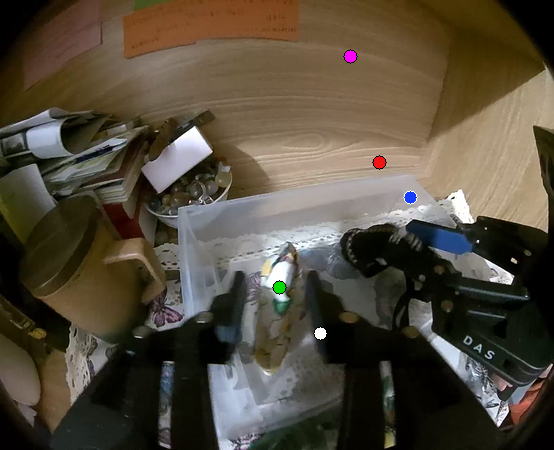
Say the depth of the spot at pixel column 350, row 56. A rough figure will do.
Approx. 211 mm

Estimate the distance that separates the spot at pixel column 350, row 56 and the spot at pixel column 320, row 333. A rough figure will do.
Approx. 315 mm

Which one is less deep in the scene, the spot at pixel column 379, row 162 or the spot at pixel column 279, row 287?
The spot at pixel column 279, row 287

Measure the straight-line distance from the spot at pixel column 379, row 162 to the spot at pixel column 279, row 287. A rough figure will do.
Approx. 340 mm

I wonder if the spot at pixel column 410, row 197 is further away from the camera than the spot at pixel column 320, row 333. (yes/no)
Yes

